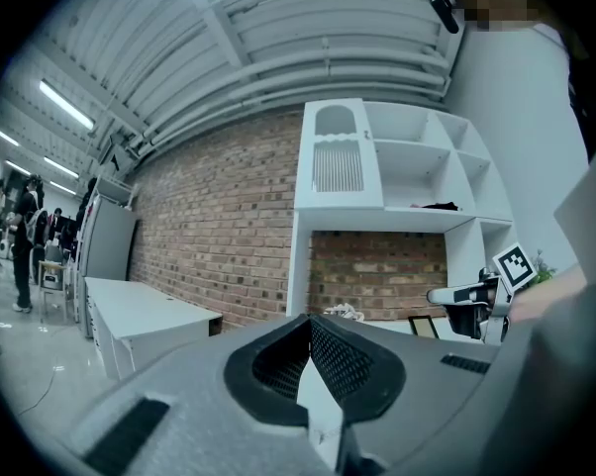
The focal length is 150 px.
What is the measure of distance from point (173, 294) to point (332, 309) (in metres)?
1.194

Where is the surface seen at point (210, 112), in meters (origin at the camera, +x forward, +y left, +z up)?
(1.167, 0.920, 1.306)

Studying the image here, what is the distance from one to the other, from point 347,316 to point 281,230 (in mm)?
556

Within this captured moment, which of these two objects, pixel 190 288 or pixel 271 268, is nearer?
pixel 271 268

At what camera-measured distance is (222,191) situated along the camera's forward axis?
3.411 ft

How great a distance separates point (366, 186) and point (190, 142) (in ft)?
6.881

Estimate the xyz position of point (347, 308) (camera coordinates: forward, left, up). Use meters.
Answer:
(0.499, -0.177, -0.257)

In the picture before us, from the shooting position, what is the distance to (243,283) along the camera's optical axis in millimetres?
824

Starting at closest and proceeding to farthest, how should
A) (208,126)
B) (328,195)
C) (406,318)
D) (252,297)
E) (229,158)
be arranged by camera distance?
(328,195), (406,318), (252,297), (229,158), (208,126)

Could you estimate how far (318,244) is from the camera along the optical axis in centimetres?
77.2

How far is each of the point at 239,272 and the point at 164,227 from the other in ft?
3.296

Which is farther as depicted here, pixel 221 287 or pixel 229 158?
pixel 229 158

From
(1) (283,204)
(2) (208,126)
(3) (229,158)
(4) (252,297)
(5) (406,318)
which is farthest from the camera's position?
(2) (208,126)

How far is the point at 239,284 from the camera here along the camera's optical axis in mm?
829

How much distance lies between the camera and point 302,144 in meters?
0.561

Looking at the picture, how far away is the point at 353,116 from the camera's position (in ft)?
1.794

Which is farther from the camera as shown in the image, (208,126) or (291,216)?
(208,126)

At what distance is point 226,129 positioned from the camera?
1.285 m

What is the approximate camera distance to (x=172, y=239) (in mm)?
1077

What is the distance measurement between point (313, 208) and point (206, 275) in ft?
2.807

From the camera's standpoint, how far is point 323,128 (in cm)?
58.7

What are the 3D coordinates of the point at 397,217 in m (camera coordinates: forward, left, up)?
(0.474, -0.357, 0.076)

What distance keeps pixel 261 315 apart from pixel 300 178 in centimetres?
71.1
